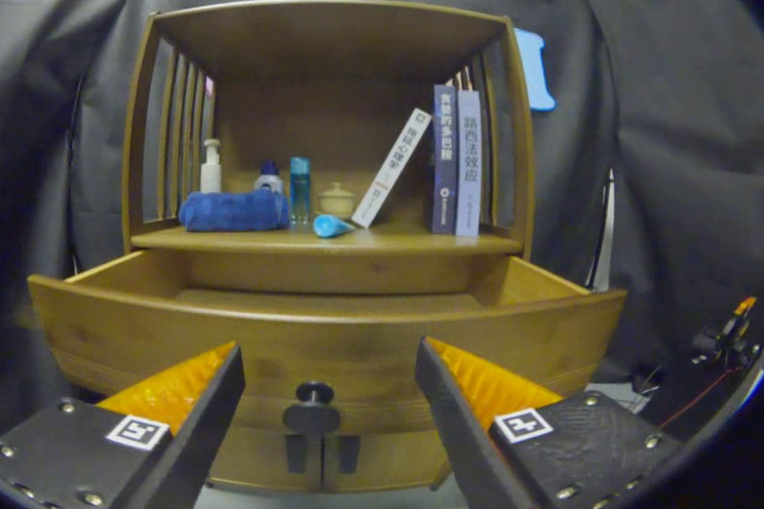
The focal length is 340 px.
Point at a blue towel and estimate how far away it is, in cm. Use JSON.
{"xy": [216, 212], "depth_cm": 47.7}
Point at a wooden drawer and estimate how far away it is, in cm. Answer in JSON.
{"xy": [98, 310], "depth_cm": 18.3}
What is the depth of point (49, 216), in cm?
58.9
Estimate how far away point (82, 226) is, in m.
0.655
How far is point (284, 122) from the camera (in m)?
0.724
